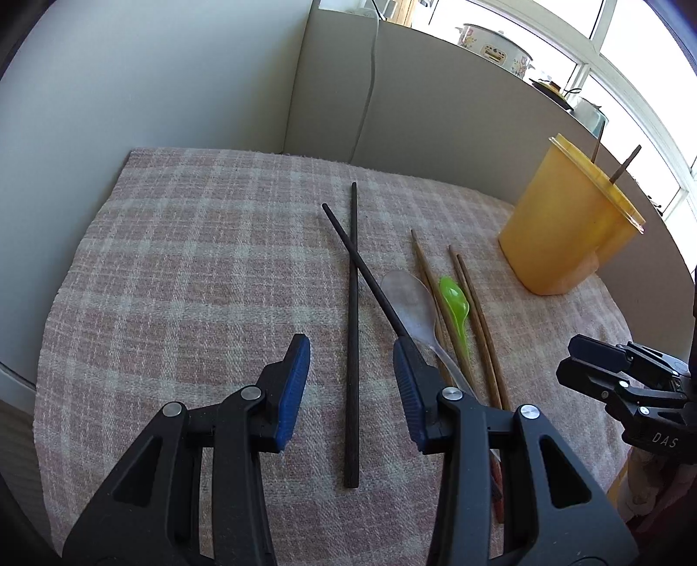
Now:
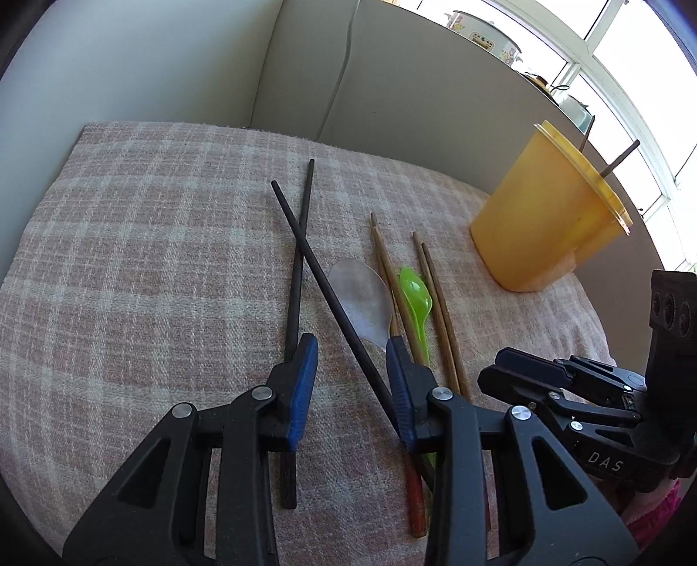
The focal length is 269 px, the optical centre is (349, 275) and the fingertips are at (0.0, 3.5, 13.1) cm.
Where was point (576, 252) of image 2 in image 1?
[598, 253]
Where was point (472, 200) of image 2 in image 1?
[499, 213]
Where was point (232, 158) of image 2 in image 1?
[282, 183]
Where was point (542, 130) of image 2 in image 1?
[556, 144]
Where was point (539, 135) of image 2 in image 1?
[553, 148]
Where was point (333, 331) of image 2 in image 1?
[387, 332]
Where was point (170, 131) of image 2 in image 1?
[219, 158]
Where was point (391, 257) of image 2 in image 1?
[431, 268]
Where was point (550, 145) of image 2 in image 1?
[564, 157]
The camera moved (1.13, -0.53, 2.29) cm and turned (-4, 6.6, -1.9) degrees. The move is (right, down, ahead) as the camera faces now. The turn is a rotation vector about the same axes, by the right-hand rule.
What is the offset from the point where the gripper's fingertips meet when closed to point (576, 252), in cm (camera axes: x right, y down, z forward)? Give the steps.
Match in image 1: (598, 253)
Lens distortion: too large to triangulate
Estimated depth ≈ 16.7 cm
Right of the camera ≈ 19.3 cm
Down from the camera ≈ -2.0 cm
Offset = (right, down, depth) − fingertips = (19.3, -2.0, 16.7) − (0.0, 3.5, 13.1) = (19.3, -5.5, 3.6) cm
Between the fingers? no
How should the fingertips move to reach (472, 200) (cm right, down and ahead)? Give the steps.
Match in image 1: (499, 213)
Lens distortion: too large to triangulate
Estimated depth ≈ 29.1 cm
Right of the camera ≈ 14.8 cm
Down from the camera ≈ -9.0 cm
Offset = (right, down, depth) − fingertips = (14.8, -9.0, 29.1) − (0.0, 3.5, 13.1) = (14.8, -12.5, 16.0) cm
Between the fingers? no
